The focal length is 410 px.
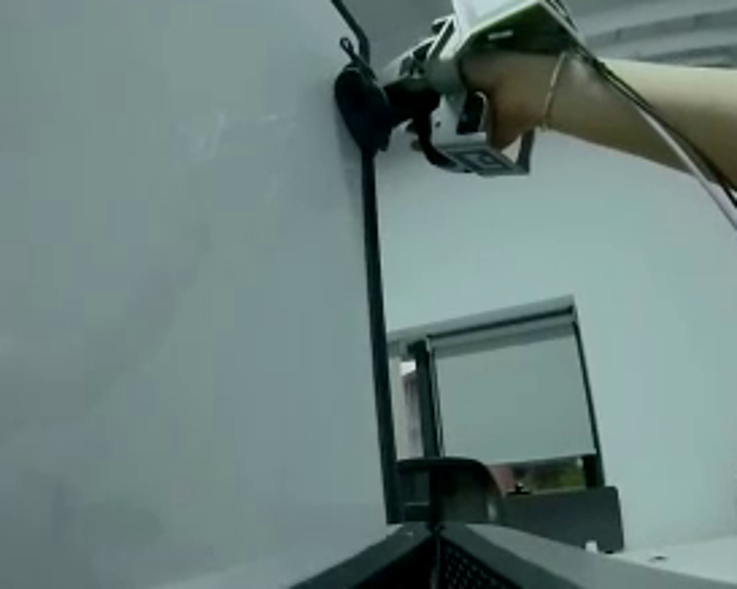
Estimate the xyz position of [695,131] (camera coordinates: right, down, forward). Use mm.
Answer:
(215, -117, 215)

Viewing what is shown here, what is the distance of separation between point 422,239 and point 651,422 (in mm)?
1360

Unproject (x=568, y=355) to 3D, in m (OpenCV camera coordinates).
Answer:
(0.877, 0.262, 1.639)

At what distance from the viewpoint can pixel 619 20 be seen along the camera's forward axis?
55.81 inches

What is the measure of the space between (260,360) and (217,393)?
1.43 inches

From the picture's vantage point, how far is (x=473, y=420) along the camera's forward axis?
179.1cm

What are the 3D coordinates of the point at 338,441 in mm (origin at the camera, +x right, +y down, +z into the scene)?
(-22, 100, 268)

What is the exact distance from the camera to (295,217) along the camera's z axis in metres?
0.287

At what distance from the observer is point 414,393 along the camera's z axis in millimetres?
2001

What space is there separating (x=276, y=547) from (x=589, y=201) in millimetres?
1895

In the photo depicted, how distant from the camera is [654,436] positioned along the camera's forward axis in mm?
1266

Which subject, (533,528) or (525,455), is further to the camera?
(525,455)

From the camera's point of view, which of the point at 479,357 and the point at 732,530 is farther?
the point at 479,357

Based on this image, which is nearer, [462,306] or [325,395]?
[325,395]

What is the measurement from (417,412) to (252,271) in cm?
184.9

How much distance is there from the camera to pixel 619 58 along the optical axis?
1.559 metres

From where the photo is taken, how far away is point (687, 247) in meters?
1.396

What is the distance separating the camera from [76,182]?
15.3cm

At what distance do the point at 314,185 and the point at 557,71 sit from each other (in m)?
0.204

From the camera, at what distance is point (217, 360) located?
0.199 meters

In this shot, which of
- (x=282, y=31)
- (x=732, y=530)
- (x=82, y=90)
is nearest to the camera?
(x=82, y=90)

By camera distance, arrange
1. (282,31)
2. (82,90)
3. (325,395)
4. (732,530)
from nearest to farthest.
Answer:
1. (82,90)
2. (325,395)
3. (282,31)
4. (732,530)

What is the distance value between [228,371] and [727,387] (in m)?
1.750
